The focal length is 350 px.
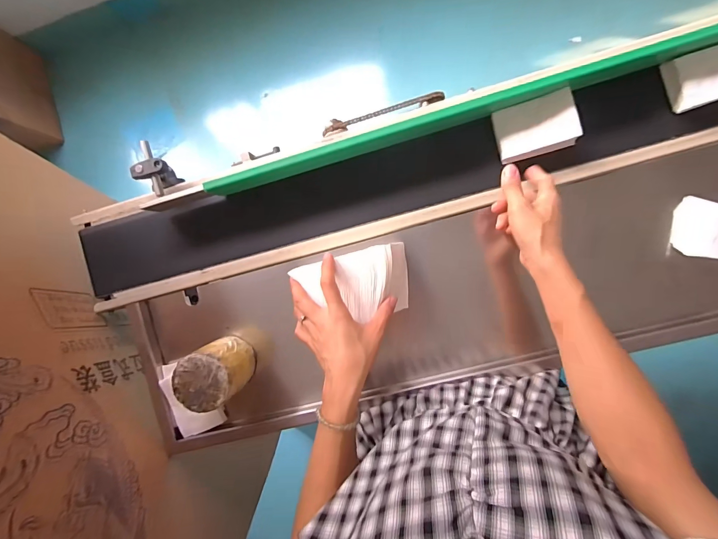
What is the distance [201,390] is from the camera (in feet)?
1.538

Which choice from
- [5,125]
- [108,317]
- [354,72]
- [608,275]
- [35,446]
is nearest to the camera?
[35,446]

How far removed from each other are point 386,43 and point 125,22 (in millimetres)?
1292

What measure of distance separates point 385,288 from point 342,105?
2136 mm

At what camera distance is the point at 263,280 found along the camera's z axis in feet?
3.832

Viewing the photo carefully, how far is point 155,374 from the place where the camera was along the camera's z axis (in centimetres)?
55.4

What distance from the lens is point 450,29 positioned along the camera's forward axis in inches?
75.57

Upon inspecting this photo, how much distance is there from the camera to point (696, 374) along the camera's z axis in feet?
5.395

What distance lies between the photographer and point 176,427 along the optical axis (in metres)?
0.554

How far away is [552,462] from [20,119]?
1985 mm

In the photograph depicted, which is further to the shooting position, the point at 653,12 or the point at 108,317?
the point at 653,12

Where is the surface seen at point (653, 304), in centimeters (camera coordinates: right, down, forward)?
(42.8, 5.0, 51.0)

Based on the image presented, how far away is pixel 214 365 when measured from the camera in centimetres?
46.5

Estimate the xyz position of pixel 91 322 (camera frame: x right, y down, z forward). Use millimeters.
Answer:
(-432, 85, 567)

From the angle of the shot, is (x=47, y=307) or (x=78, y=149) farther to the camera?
(x=78, y=149)

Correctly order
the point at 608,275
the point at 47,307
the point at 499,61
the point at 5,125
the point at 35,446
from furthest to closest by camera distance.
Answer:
the point at 499,61
the point at 5,125
the point at 608,275
the point at 47,307
the point at 35,446

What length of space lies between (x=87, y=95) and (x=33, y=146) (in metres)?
0.303

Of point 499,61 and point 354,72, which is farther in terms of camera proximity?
point 354,72

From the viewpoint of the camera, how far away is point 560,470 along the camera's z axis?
0.865ft

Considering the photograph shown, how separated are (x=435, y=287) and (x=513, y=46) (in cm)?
152.4

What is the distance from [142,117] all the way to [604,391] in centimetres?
205.2

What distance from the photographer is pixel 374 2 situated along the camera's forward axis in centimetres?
184.3

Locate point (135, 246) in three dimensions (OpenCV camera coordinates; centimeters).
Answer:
(-36.6, -3.8, 57.3)
